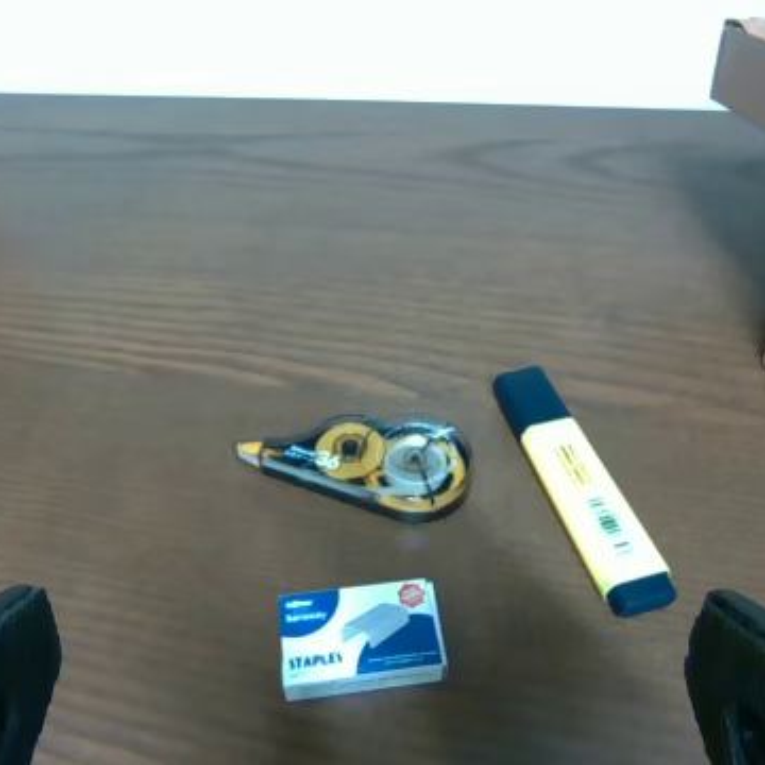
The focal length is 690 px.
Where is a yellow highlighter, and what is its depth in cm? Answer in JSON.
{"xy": [627, 570], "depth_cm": 23.9}
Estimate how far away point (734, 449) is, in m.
0.29
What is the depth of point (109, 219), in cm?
45.1
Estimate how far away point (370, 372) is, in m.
0.34
